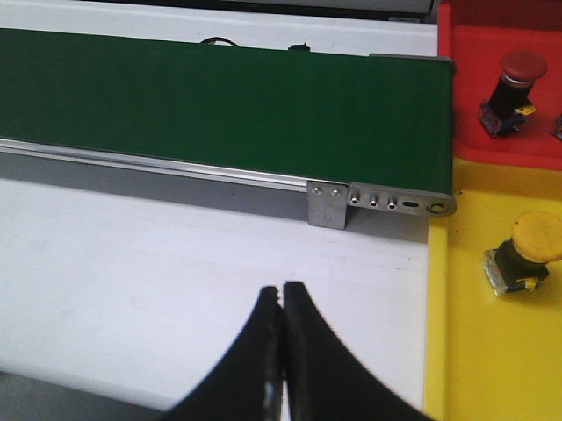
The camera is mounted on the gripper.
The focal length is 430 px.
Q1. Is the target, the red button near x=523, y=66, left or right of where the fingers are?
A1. Right

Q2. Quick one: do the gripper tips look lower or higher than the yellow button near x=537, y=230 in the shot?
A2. Lower

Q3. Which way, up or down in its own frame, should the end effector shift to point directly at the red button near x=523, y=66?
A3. Up

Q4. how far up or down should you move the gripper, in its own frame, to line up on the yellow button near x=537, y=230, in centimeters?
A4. Down: 5.1 cm

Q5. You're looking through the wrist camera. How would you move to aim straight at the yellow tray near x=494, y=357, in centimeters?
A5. Right: 15.6 cm, then down: 15.1 cm

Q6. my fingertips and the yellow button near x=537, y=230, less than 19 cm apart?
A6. No

